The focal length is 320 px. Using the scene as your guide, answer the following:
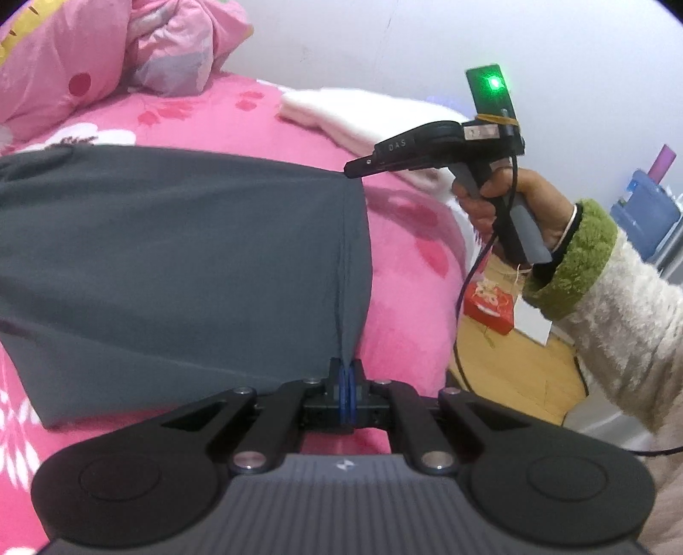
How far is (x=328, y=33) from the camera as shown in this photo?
913 millimetres

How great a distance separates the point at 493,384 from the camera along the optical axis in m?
0.825

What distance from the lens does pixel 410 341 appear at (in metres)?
0.204

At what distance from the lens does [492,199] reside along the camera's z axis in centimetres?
27.1

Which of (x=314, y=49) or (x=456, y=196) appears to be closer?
(x=456, y=196)

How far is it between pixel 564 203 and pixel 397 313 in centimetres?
20.5

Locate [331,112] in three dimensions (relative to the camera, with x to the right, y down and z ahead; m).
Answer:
(-0.012, -0.234, 0.369)

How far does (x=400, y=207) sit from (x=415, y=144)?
2.90 inches

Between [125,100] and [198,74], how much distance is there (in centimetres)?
14.5

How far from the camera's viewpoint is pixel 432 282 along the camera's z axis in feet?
0.820

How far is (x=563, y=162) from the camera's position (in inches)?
35.82

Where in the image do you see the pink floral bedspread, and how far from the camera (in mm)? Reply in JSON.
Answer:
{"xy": [410, 256], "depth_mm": 262}

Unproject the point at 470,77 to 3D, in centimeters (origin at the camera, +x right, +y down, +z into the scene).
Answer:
(12.9, -21.3, 24.3)

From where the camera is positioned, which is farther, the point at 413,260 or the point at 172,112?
the point at 172,112

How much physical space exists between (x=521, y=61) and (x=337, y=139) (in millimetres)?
958

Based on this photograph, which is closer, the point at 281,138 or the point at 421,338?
the point at 421,338

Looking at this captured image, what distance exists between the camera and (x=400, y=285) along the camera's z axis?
0.236 m

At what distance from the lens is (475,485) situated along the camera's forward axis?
1.93 inches

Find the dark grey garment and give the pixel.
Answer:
[179, 256]
